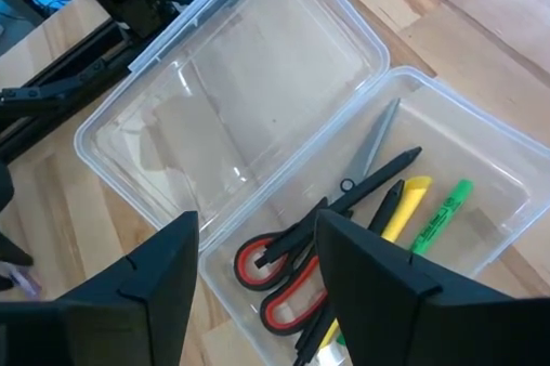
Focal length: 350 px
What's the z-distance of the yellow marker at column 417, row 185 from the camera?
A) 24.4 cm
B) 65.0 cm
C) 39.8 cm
A
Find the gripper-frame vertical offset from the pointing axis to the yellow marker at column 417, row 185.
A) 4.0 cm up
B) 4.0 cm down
B
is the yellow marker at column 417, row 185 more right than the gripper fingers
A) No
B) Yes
B
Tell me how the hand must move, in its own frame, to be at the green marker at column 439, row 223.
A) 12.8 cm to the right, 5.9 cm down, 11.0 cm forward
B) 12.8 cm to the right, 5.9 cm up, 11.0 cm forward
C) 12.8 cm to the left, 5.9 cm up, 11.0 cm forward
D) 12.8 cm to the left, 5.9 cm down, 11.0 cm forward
A
